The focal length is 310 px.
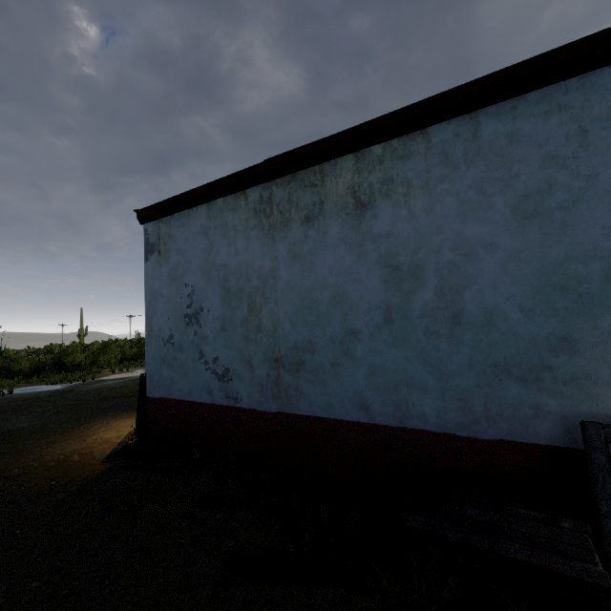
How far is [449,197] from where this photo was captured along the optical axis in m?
3.11

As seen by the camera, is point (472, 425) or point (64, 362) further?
point (64, 362)

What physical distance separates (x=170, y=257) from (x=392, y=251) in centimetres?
385

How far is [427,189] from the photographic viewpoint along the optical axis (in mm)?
3219

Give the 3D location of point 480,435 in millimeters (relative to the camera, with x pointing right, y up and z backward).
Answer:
(1667, -1240, -2906)

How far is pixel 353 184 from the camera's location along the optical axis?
364cm

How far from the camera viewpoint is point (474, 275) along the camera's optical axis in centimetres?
298

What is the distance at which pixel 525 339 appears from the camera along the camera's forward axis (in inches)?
108

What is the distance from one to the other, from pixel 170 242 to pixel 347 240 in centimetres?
332

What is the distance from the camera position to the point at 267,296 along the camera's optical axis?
13.9 ft

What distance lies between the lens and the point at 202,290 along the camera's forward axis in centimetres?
488

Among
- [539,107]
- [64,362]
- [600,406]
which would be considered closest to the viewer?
[600,406]

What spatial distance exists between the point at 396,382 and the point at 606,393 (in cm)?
168

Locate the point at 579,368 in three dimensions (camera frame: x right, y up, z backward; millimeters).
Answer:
(2298, -525, -2566)

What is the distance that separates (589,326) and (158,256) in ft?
19.4

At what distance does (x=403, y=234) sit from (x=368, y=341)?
1.24 metres

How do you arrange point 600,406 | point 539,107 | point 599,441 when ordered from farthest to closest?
point 539,107 → point 600,406 → point 599,441

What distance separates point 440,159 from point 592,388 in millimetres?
2477

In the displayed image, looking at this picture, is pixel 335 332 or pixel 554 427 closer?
pixel 554 427

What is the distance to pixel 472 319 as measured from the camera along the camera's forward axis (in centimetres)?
297

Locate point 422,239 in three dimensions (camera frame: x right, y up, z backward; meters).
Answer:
(1.24, 0.70, -3.23)

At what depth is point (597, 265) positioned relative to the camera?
2.53m

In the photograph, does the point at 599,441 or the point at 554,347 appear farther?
the point at 554,347
